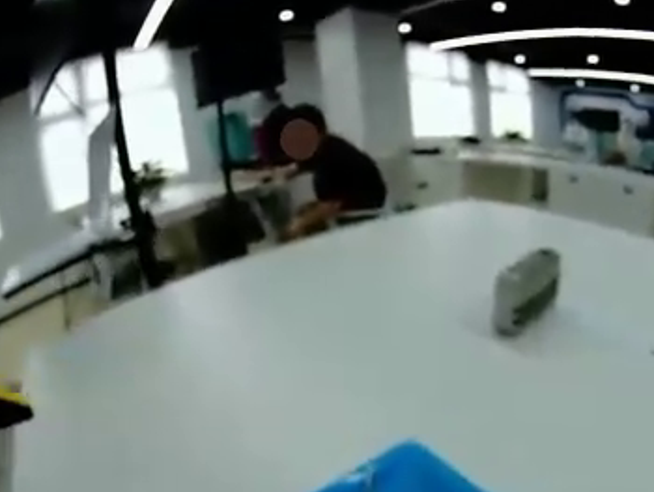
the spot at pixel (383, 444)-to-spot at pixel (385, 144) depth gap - 3.6 meters.
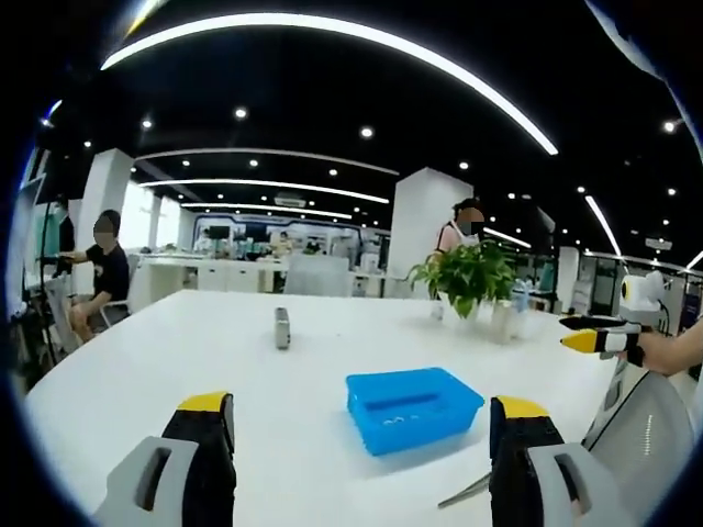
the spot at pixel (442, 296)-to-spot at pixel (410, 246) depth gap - 2.5 meters.
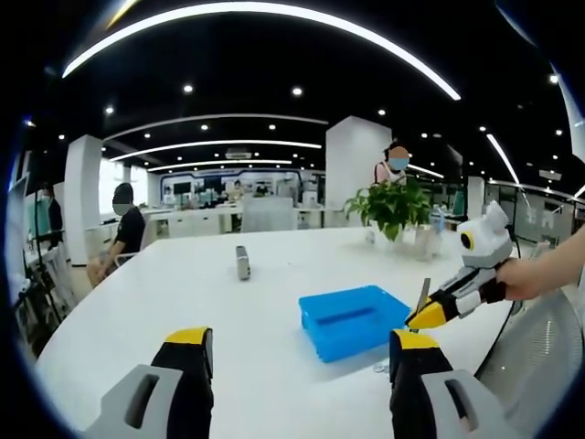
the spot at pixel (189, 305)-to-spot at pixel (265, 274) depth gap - 0.2 meters.
